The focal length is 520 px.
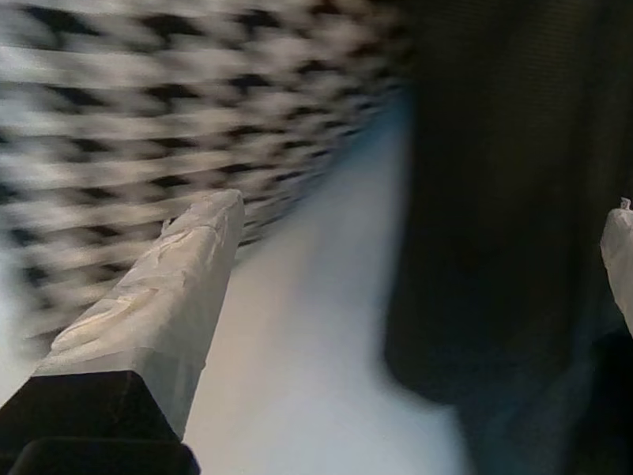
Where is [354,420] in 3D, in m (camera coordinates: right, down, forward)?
(0.017, 0.081, 0.229)

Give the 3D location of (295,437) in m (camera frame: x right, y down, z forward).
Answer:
(-0.008, 0.084, 0.221)

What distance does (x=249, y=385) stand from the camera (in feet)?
0.757

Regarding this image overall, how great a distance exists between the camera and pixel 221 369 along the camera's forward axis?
0.233 metres

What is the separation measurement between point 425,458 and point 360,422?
3.3cm

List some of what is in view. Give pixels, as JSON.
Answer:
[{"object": "houndstooth bag", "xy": [148, 61]}, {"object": "black bag", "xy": [543, 141]}]

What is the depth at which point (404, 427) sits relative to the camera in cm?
23.0

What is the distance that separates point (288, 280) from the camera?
265 millimetres

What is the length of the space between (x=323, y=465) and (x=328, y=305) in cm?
7.6

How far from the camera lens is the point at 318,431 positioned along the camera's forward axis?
22.3 cm

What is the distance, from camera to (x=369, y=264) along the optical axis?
28.0 cm

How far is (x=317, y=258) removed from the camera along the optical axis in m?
0.276

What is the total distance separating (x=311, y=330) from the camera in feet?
0.824

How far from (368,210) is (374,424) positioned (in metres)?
0.125

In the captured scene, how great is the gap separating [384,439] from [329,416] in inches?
1.04
